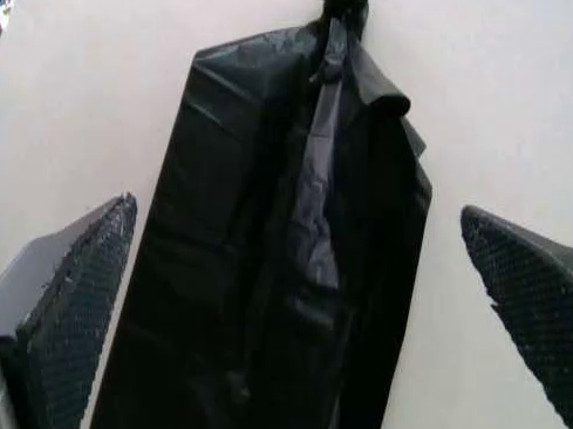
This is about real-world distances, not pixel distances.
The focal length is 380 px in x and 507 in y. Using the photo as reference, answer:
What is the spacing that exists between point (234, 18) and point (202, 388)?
0.372 meters

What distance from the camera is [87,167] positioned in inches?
21.12

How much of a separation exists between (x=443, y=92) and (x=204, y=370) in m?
0.371

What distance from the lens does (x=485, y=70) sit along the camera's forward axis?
46.4cm

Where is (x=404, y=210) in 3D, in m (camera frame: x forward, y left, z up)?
(0.405, -0.119, 0.003)

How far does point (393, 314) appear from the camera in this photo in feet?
1.293

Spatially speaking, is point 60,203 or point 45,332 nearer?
point 45,332

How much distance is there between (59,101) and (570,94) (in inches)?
26.58

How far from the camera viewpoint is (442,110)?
0.466 m

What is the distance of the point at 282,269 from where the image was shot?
0.429 m

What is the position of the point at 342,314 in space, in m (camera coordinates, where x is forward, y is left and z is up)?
(0.407, -0.057, -0.078)

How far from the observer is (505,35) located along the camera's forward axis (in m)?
0.465

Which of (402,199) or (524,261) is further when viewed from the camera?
(402,199)

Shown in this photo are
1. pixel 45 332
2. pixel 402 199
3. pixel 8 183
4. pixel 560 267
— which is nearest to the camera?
pixel 45 332

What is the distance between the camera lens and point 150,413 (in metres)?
0.428

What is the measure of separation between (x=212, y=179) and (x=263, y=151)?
0.203 feet

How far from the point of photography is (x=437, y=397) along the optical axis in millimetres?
422

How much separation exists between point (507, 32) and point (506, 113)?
75mm

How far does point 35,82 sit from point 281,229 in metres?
0.457

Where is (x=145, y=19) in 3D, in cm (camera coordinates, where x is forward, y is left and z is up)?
(55.7, 21.5, 22.3)

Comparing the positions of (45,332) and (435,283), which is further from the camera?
(435,283)

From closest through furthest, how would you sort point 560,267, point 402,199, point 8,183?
point 560,267 → point 402,199 → point 8,183

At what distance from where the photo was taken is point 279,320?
0.424 m
